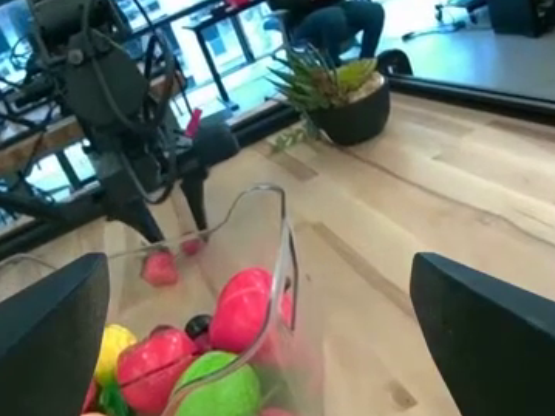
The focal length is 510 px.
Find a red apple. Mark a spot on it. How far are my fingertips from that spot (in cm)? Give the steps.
Where the fingertips would meet: at (274, 275), depth ≈ 10.9 cm
Red apple: at (155, 361), depth ≈ 30.4 cm
Ahead = object depth - fingertip depth = 30.4 - 10.9 = 19.5 cm
Right of the fingertips ≈ -5.3 cm
Down from the fingertips ≈ 8.5 cm
Total distance = sqrt(ahead^2 + right^2 + down^2) = sqrt(19.5^2 + (-5.3)^2 + 8.5^2) = 21.9 cm
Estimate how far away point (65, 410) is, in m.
0.079
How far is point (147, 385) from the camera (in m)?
0.299
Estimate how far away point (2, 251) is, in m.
0.734
